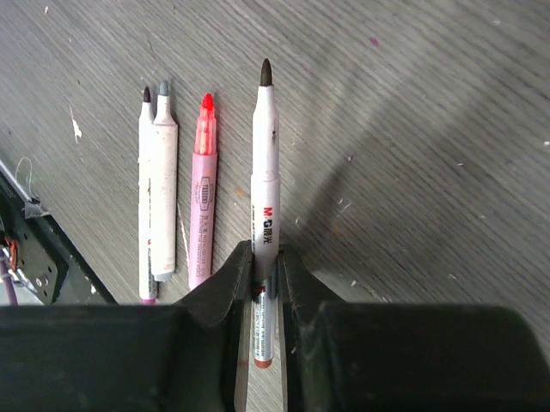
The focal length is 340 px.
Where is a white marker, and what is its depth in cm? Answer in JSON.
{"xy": [165, 128], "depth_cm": 16.0}
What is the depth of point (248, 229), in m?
0.160
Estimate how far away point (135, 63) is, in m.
0.169
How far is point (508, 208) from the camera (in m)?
0.100
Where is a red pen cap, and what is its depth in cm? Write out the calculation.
Position in the image: (204, 141)
Opposite edges: (205, 95), (205, 154)
Span in the image = 154 - 95 = 59 px
Actual span: about 2.5 cm
Distance from the camera = focal length * actual span / span in the image = 340 * 2.5 / 59 = 14.4 cm
